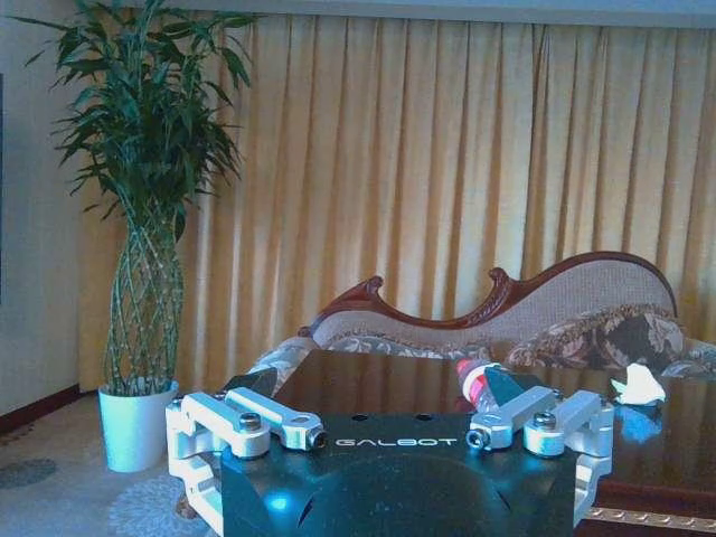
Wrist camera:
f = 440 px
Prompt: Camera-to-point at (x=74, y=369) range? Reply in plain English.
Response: The photo places the point at (x=74, y=369) at a depth of 266 centimetres.

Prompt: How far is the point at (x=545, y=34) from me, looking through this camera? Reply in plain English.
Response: The photo places the point at (x=545, y=34) at a depth of 249 centimetres.

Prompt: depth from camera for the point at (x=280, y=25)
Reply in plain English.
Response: The point at (x=280, y=25) lies at roughly 255 centimetres from the camera.

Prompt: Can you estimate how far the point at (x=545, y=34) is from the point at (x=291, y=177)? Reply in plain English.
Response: The estimated distance from the point at (x=545, y=34) to the point at (x=291, y=177) is 166 centimetres.

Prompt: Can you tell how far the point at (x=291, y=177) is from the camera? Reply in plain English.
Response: The point at (x=291, y=177) appears at a camera distance of 258 centimetres.

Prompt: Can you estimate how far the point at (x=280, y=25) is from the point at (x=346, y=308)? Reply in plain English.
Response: The distance separating the point at (x=346, y=308) and the point at (x=280, y=25) is roughly 173 centimetres.

